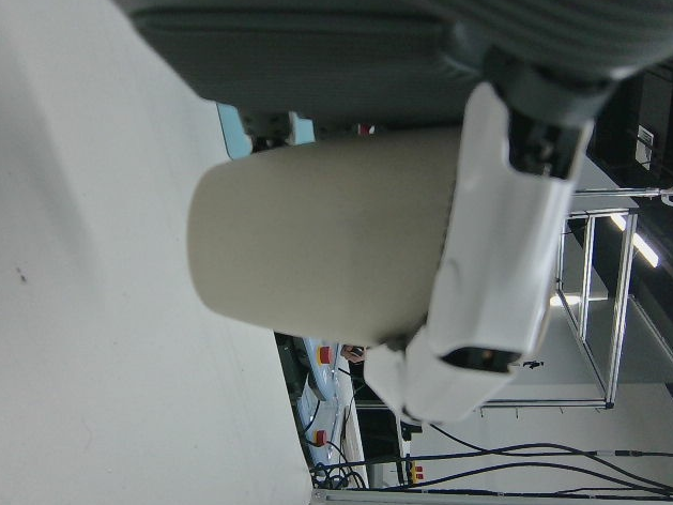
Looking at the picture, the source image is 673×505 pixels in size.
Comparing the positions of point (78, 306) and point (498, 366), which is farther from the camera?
point (78, 306)

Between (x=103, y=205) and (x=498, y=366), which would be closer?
(x=498, y=366)

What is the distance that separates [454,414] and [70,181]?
29.0 cm

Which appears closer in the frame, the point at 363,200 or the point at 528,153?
the point at 528,153

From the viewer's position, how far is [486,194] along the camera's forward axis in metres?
0.081

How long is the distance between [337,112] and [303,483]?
740 millimetres

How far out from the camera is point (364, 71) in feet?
0.271

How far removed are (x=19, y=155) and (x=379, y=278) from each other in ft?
0.828

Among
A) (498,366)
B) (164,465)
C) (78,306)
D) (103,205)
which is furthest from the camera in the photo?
(164,465)

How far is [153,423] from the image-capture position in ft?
1.255

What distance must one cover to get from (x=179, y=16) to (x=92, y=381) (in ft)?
0.983

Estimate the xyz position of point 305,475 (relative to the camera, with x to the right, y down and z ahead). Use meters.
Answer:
(-0.047, 0.337, 0.749)

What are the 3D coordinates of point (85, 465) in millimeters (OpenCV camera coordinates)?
(-157, 133, 309)

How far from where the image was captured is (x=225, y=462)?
0.497 m

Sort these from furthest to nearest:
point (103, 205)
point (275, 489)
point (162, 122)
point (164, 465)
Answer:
point (275, 489) → point (162, 122) → point (164, 465) → point (103, 205)

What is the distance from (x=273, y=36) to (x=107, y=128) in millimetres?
314

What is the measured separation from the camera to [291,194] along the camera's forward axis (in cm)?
12.5

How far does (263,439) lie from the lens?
23.54 inches

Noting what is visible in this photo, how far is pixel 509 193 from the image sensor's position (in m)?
0.078

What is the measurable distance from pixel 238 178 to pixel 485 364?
82mm

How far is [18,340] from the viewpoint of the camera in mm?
267

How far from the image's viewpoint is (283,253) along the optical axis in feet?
0.406

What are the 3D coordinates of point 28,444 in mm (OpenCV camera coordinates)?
(-167, 104, 268)
